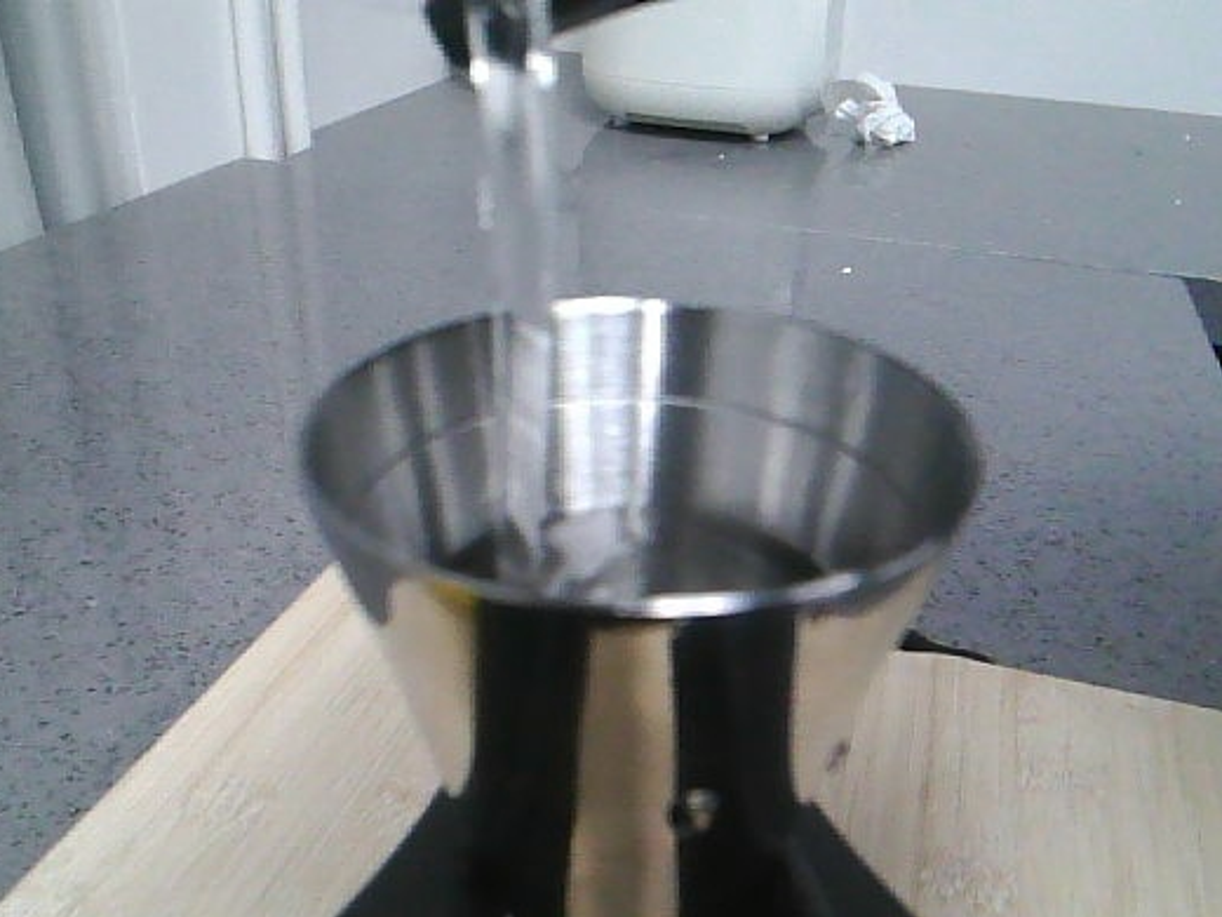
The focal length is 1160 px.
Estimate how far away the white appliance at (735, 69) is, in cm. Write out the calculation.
True span ≈ 20.9 cm
Endpoints: (583, 69), (833, 69)
Apparent span = 833 - 583 = 250 px
Distance = focal length * true span / apparent span = 1160 * 20.9 / 250 = 97.0 cm
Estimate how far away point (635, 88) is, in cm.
95.4
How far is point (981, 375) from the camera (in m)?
0.556
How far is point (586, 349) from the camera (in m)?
0.100
